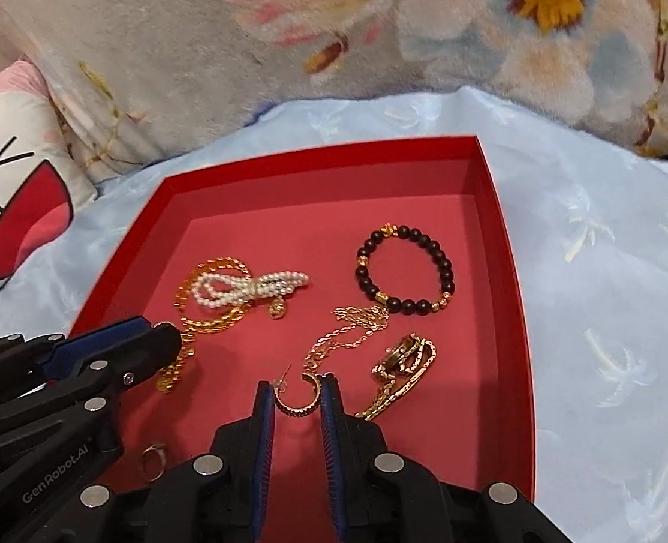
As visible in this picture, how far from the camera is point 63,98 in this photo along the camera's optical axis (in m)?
0.403

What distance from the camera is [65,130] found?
462 millimetres

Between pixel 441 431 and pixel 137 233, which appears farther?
pixel 137 233

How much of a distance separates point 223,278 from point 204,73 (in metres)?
0.252

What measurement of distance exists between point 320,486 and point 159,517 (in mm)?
112

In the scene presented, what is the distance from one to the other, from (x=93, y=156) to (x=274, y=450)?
552mm

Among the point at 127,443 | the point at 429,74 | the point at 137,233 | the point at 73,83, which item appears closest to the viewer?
the point at 127,443

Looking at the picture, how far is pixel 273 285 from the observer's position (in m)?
0.217

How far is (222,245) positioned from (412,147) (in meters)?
0.156

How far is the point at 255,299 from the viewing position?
231 mm

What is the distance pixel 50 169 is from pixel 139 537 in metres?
0.524

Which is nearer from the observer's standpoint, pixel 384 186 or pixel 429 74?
pixel 384 186

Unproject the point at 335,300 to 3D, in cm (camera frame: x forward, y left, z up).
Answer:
(21.8, -0.1, -1.7)

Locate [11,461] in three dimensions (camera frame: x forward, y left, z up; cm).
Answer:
(5.5, 7.7, -4.4)

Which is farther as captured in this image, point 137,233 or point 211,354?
point 137,233

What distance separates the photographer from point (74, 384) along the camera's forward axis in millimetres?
90

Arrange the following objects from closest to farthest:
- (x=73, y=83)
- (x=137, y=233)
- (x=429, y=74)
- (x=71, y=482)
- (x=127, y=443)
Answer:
(x=71, y=482) < (x=127, y=443) < (x=137, y=233) < (x=429, y=74) < (x=73, y=83)

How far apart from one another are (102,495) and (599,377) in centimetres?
21.2

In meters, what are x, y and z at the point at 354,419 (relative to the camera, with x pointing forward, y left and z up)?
(0.096, -0.006, -0.040)

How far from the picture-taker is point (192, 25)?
0.931 feet

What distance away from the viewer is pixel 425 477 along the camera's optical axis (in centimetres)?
7.0

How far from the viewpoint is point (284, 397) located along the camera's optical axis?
184 mm

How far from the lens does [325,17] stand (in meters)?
0.258
